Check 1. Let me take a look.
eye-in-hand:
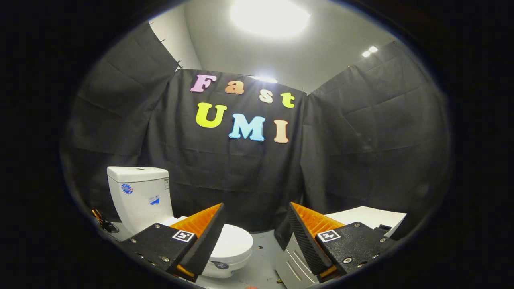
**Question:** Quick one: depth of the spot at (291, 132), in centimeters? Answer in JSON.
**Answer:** {"value_cm": 145}

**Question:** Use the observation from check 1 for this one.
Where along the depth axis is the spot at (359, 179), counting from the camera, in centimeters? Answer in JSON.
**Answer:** {"value_cm": 65}

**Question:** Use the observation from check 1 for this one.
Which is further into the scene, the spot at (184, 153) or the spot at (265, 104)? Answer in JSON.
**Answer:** {"value": "spot at (265, 104)"}

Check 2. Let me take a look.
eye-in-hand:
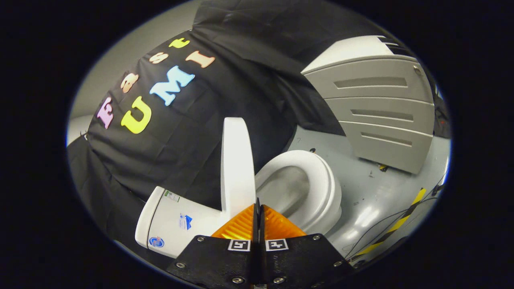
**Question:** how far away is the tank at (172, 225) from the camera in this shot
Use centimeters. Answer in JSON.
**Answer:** {"value_cm": 27}

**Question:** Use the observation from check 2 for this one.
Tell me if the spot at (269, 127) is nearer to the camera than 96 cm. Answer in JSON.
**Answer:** {"value": false}

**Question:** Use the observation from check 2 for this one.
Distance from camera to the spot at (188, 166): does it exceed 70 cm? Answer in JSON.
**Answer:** {"value": true}

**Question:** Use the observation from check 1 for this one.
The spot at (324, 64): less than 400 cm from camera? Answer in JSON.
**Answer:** {"value": true}

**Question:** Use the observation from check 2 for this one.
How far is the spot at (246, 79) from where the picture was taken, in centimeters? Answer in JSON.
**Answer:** {"value_cm": 111}

